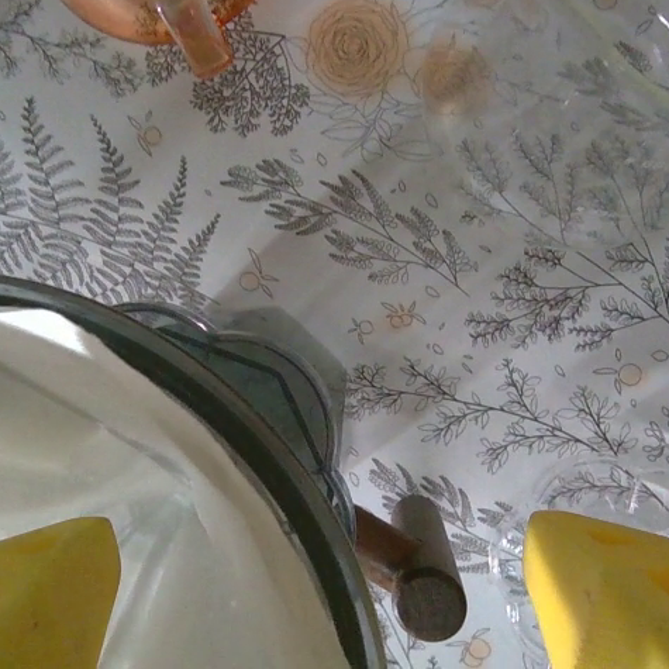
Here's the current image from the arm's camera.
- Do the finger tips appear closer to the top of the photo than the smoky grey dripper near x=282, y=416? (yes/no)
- no
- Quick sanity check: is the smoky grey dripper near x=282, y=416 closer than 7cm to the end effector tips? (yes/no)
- yes
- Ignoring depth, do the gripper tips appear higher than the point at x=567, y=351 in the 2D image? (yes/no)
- no
